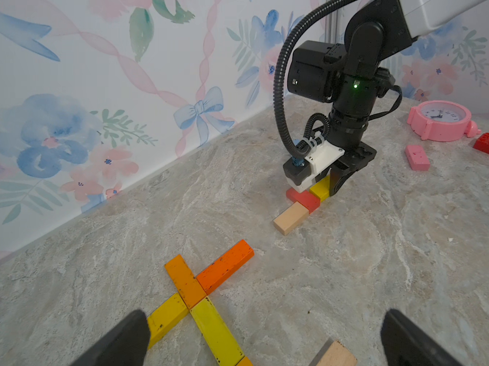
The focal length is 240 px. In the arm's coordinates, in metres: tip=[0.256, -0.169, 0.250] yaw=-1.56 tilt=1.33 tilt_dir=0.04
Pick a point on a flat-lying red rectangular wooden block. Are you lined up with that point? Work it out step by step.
Flat-lying red rectangular wooden block: at (212, 277)
Spot straight below the gripper: below the picture
Gap right in the picture ≈ -0.110 m
Gap up in the picture ≈ 0.144 m
Picture right, in the arm's axes = (cos(yaw), sin(yaw)) = (cos(-1.56), sin(-1.56)) = (0.011, -1.000)
Picture up, in the arm's axes = (-sin(yaw), cos(yaw)) = (1.000, 0.011)
Move = gap right × picture right + gap up × picture up = -0.110 × (0.011, -1.000) + 0.144 × (1.000, 0.011) = (0.143, 0.112) m
Goal = tip + move = (0.256, -0.169) + (0.143, 0.112) = (0.399, -0.057) m
Distance to move = √(0.143² + 0.112²) = 0.182 m
Lined up (within 0.02 m)? 0.182 ≥ 0.02, so no
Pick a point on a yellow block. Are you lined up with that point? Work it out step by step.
Yellow block: at (219, 337)
Spot straight below the gripper: below the picture
Gap right in the picture ≈ -0.088 m
Gap up in the picture ≈ 0.069 m
Picture right, in the arm's axes = (cos(yaw), sin(yaw)) = (cos(-1.56), sin(-1.56)) = (0.011, -1.000)
Picture up, in the arm's axes = (-sin(yaw), cos(yaw)) = (1.000, 0.011)
Move = gap right × picture right + gap up × picture up = -0.088 × (0.011, -1.000) + 0.069 × (1.000, 0.011) = (0.068, 0.089) m
Goal = tip + move = (0.256, -0.169) + (0.068, 0.089) = (0.324, -0.080) m
Distance to move = √(0.068² + 0.089²) = 0.112 m
Lined up (within 0.02 m)? 0.112 ≥ 0.02, so no
